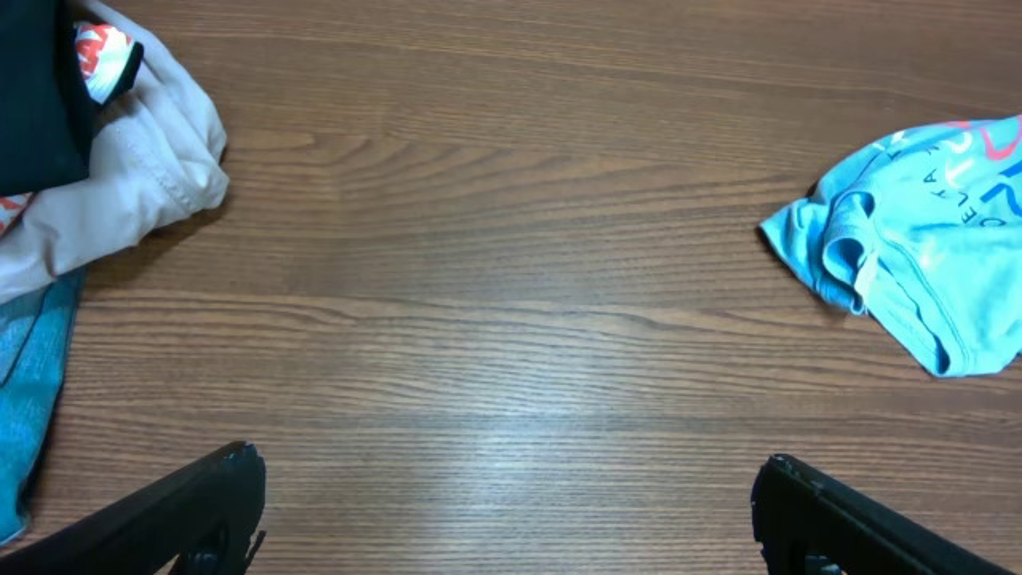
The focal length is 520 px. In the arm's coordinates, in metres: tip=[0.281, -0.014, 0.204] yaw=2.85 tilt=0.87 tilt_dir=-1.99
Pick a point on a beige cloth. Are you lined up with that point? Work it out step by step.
Beige cloth: at (157, 178)
Where the gripper would land, going straight down: (450, 496)
Gap right in the picture ≈ -0.167 m
Gap up in the picture ≈ 0.154 m
Picture right, in the arm's axes = (cos(yaw), sin(yaw)) = (cos(2.85), sin(2.85)) = (-0.958, 0.287)
Picture up, in the arm's axes = (-sin(yaw), cos(yaw)) = (-0.287, -0.958)
Move = gap right × picture right + gap up × picture up = -0.167 × (-0.958, 0.287) + 0.154 × (-0.287, -0.958) = (0.116, -0.195) m
Goal = tip + move = (0.281, -0.014) + (0.116, -0.195) = (0.397, -0.209) m
Distance to move = √(0.116² + (-0.195)²) = 0.227 m
Lined up (within 0.02 m)? 0.227 ≥ 0.02, so no
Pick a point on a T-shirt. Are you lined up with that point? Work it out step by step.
T-shirt: at (899, 240)
Where the gripper would land, going straight down: (450, 496)
Gap right in the picture ≈ 0.325 m
Gap up in the picture ≈ 0.182 m
Picture right, in the arm's axes = (cos(yaw), sin(yaw)) = (cos(2.85), sin(2.85)) = (-0.958, 0.287)
Picture up, in the arm's axes = (-sin(yaw), cos(yaw)) = (-0.287, -0.958)
Move = gap right × picture right + gap up × picture up = 0.325 × (-0.958, 0.287) + 0.182 × (-0.287, -0.958) = (-0.364, -0.081) m
Goal = tip + move = (0.281, -0.014) + (-0.364, -0.081) = (-0.083, -0.095) m
Distance to move = √((-0.364)² + (-0.081)²) = 0.373 m
Lined up (within 0.02 m)? 0.373 ≥ 0.02, so no
